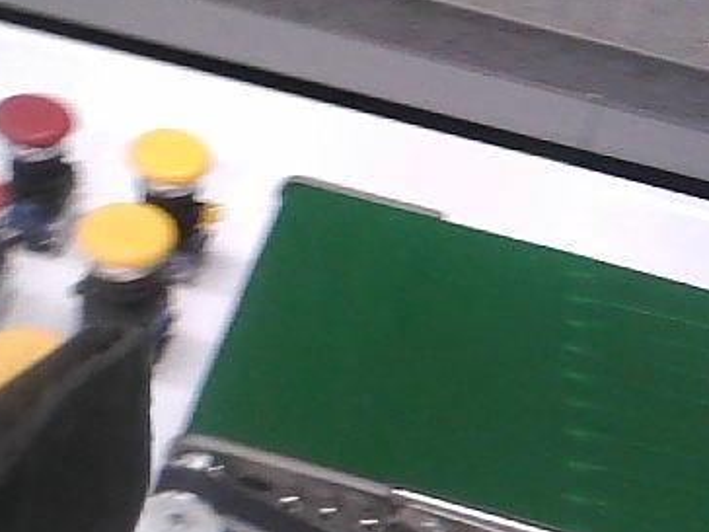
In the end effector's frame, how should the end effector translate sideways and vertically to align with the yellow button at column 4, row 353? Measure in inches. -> Left: 5.9 inches; down: 4.3 inches.
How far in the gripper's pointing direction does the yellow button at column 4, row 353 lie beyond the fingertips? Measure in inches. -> About 8.0 inches.
